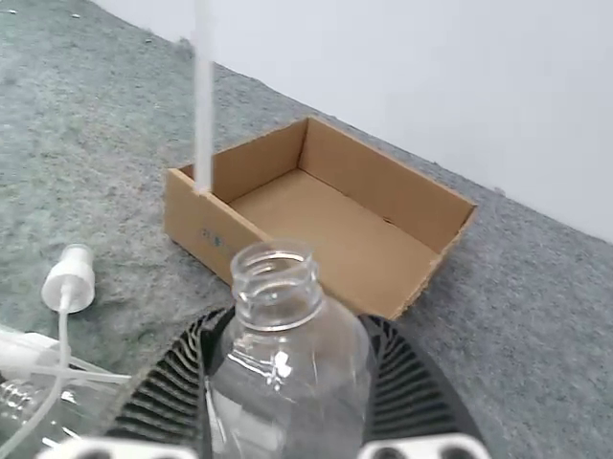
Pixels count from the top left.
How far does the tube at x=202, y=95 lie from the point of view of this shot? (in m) about 0.455m
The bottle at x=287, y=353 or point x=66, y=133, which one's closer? the bottle at x=287, y=353
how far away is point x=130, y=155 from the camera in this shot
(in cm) about 35.5cm
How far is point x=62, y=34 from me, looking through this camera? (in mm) about 502mm
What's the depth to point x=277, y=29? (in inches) about 19.2in
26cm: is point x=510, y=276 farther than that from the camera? yes
